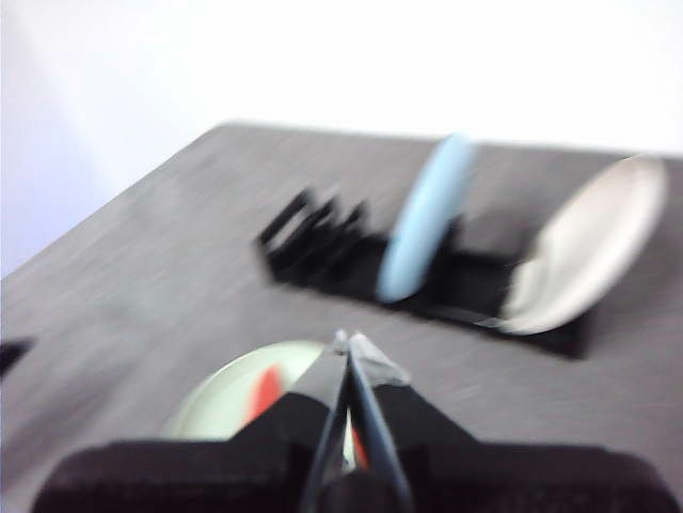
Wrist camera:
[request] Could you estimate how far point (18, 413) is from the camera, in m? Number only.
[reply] 0.567
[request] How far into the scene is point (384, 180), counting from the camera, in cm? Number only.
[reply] 80.5
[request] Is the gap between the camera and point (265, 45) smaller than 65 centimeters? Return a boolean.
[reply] false
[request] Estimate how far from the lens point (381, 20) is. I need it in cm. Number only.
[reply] 78.2
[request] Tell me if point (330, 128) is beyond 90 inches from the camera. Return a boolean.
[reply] false
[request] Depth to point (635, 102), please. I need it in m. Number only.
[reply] 0.689
